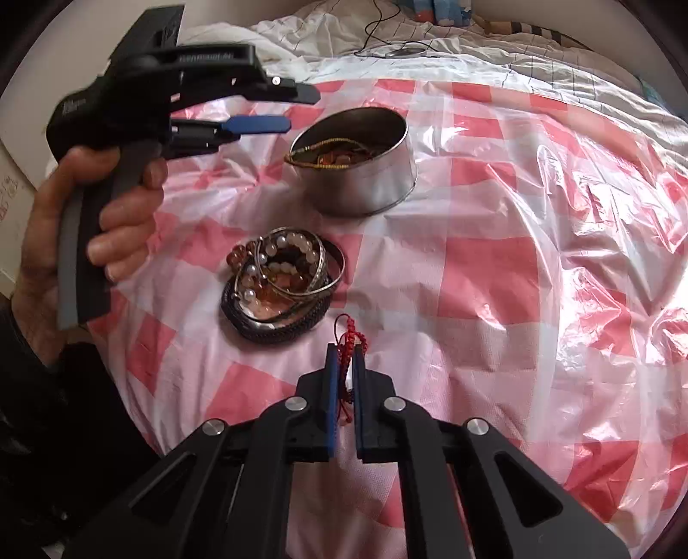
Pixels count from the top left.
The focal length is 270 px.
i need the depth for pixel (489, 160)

That's 8 inches.

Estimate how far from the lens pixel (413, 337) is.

Depth: 5 inches.

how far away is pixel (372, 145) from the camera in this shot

The camera is 9 inches from pixel (372, 145).

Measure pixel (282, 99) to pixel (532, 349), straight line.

My estimate is 8 inches.

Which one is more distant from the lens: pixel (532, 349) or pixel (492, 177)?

Pixel (492, 177), I'd say.

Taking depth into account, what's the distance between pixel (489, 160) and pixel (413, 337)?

Somewhere around 7 inches.

